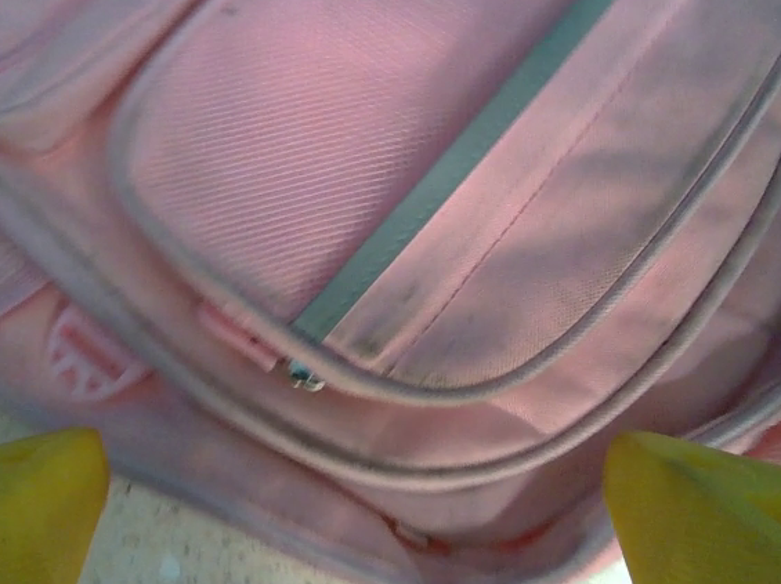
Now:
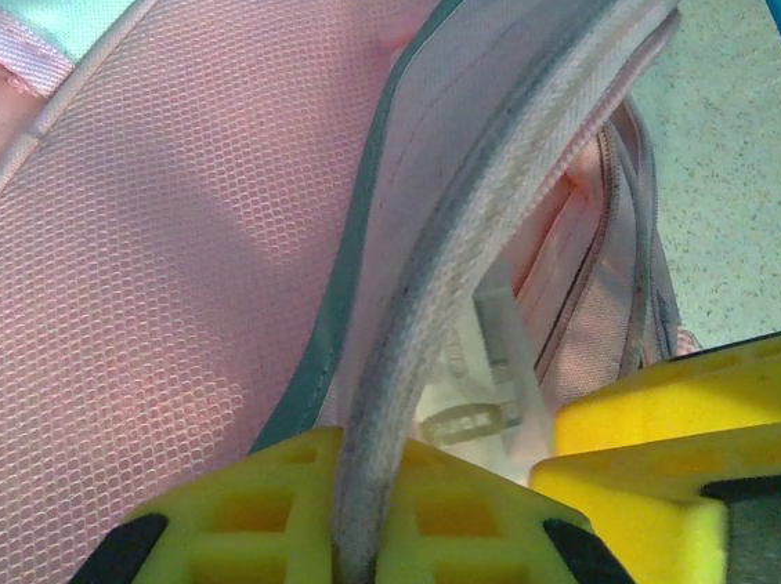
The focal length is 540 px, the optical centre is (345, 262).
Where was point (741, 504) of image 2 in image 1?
moved
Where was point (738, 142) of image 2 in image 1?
out of view
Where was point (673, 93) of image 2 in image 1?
out of view
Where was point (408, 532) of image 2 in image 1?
on the gripper
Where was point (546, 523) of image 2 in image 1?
on the gripper
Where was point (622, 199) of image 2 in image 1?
out of view
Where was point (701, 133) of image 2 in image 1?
out of view
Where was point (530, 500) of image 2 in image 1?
on the gripper
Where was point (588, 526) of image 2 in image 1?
on the gripper
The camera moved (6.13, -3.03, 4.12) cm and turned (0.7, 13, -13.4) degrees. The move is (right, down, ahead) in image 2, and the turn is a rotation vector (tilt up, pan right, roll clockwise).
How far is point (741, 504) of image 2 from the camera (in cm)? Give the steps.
Match in image 1: it moved, so can't triangulate
Estimated depth ≈ 6.8 cm
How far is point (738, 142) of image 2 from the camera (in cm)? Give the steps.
Match in image 1: out of view, so can't triangulate
Estimated depth ≈ 35.9 cm
